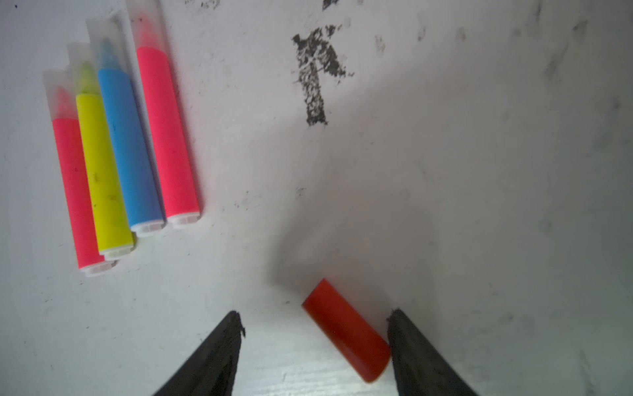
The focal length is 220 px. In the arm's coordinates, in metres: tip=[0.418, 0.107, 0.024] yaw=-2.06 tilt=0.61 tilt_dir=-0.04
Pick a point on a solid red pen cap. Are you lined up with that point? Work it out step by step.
Solid red pen cap: at (345, 331)
Going straight down, the gripper lands at: (318, 313)
Error right in the picture ≈ 0.013 m
Error up in the picture ≈ -0.005 m
Picture right, in the arm's axes = (cos(yaw), sin(yaw)) = (cos(-2.06), sin(-2.06)) = (-0.470, -0.883)
Picture up, in the arm's axes = (-sin(yaw), cos(yaw)) = (0.883, -0.470)
Move = error right × picture right + error up × picture up = 0.013 × (-0.470, -0.883) + (-0.005) × (0.883, -0.470) = (-0.011, -0.009) m
Goal = tip + move = (0.418, 0.107) + (-0.011, -0.009) = (0.407, 0.098) m
Distance to move = √((-0.011)² + (-0.009)²) = 0.014 m
Lined up (within 0.02 m)? 0.014 < 0.02, so yes
